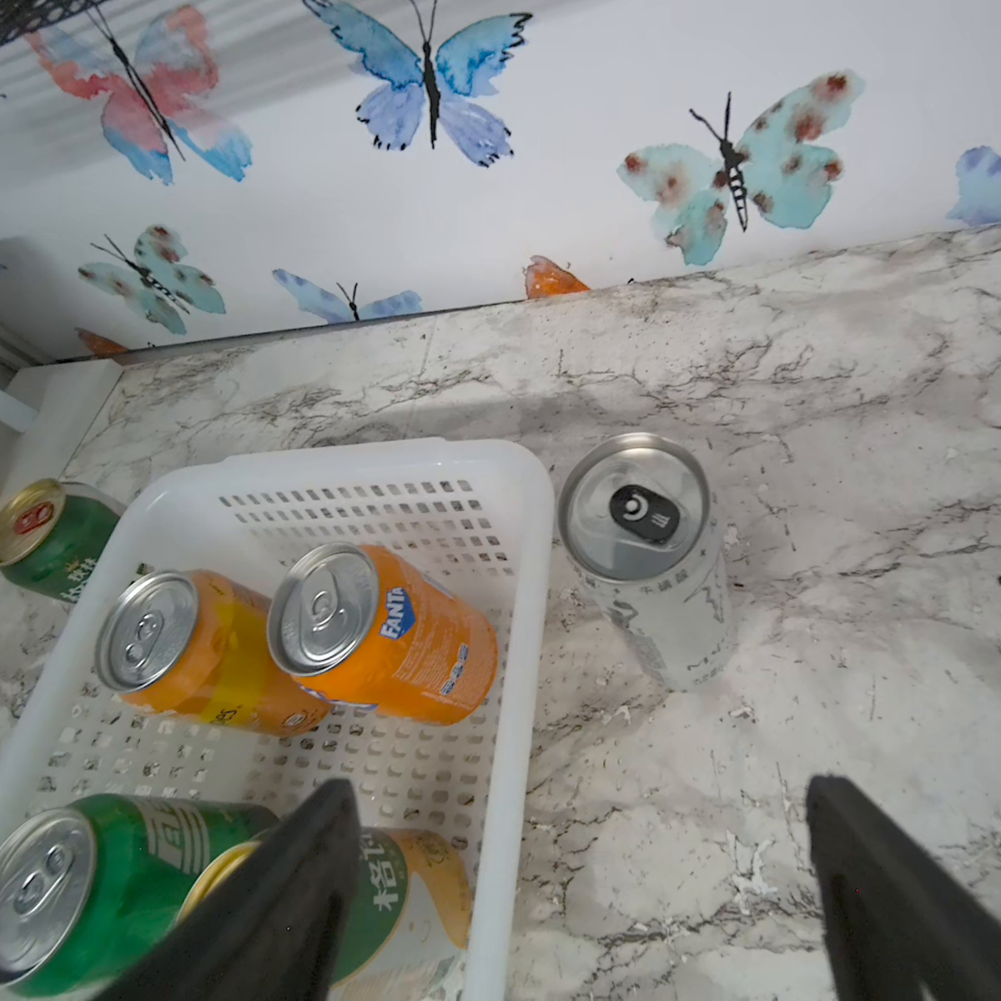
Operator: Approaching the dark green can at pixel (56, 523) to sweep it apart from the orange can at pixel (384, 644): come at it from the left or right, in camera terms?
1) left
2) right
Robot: 2) right
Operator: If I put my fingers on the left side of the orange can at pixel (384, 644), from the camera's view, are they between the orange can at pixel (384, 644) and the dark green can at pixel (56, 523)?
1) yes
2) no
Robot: 1) yes
